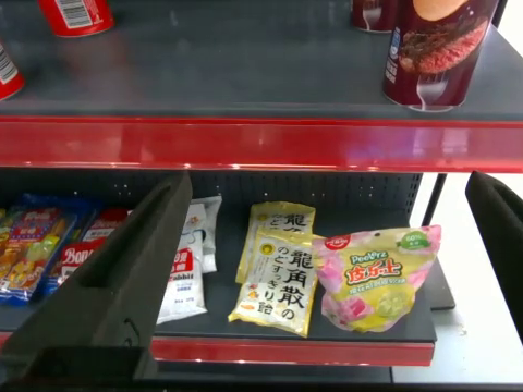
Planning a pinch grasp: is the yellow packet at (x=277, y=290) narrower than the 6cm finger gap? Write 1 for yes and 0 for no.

0

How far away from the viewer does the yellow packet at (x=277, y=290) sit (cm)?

about 61.3cm

